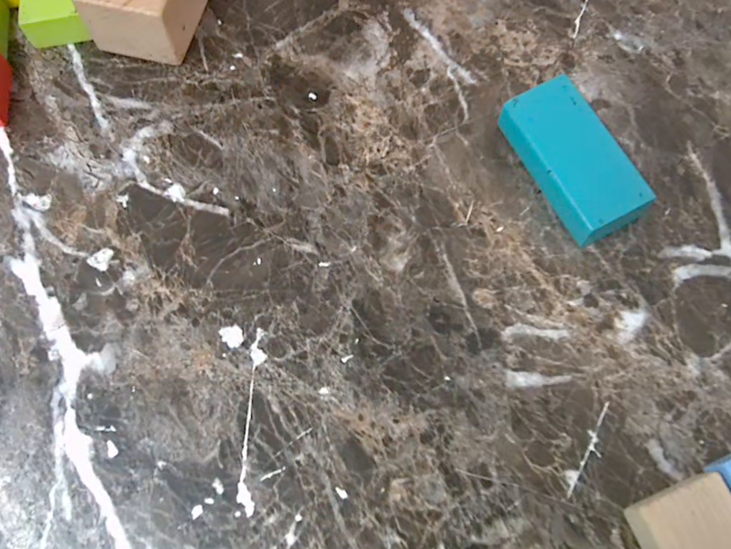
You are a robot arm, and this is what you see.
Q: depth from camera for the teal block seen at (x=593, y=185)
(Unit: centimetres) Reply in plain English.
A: The camera sees the teal block seen at (x=593, y=185) at a depth of 23.0 cm.
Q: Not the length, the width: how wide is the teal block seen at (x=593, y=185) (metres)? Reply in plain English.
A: The teal block seen at (x=593, y=185) has a width of 0.033 m.
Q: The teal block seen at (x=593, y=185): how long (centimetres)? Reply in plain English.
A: The real-world length of the teal block seen at (x=593, y=185) comes to approximately 6.2 cm.
